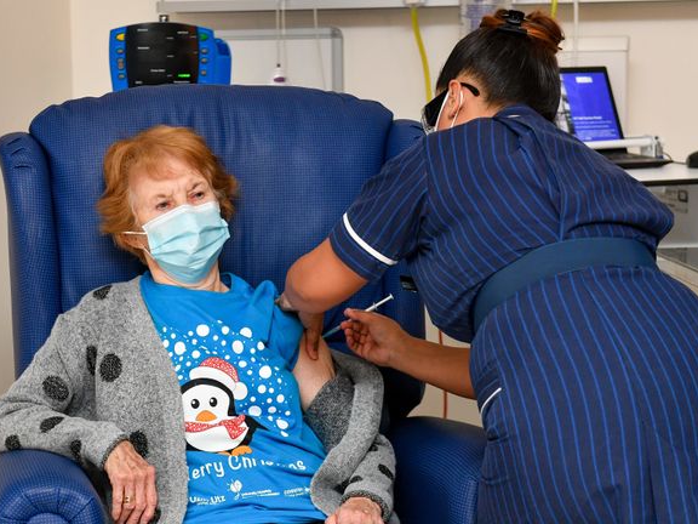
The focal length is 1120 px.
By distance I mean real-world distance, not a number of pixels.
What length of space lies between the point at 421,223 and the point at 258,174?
1.68 ft

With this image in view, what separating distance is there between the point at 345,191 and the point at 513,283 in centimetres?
61

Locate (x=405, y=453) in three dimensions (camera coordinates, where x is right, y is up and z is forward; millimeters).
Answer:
(90, -306, 1794)

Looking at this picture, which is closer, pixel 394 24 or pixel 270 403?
pixel 270 403

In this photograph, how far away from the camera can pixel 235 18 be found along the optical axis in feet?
10.9

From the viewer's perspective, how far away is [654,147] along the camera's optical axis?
3001mm

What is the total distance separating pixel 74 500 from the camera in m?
1.43

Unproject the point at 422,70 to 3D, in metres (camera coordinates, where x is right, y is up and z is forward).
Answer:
(0.22, 0.57, 3.35)

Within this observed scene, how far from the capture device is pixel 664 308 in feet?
4.63

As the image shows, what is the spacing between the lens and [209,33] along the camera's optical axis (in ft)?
7.81

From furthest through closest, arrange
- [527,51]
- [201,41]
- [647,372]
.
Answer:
[201,41], [527,51], [647,372]

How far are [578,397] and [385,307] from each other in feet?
2.21

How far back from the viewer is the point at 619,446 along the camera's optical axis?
1.33 metres

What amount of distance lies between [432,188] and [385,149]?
585 mm

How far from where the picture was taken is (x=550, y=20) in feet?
5.28

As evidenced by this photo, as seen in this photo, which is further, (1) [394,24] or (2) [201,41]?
(1) [394,24]

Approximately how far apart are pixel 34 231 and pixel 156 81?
60 cm

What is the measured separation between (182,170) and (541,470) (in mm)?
777

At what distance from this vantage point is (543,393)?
1.37 metres

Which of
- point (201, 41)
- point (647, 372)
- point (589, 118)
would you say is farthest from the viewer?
point (589, 118)

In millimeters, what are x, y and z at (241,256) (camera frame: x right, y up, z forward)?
(-187, 10, 1938)

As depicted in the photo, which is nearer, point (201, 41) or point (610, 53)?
point (201, 41)

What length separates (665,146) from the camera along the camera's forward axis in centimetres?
338
